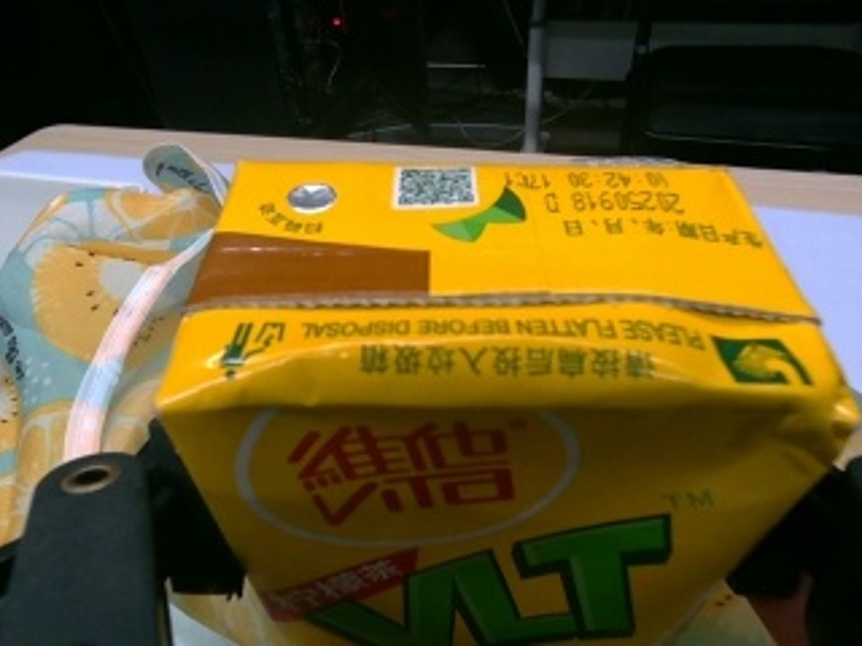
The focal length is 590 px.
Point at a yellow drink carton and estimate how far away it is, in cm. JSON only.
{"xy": [510, 410], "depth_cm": 5.6}
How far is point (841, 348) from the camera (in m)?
0.28
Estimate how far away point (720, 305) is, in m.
0.06
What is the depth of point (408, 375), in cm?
5.6
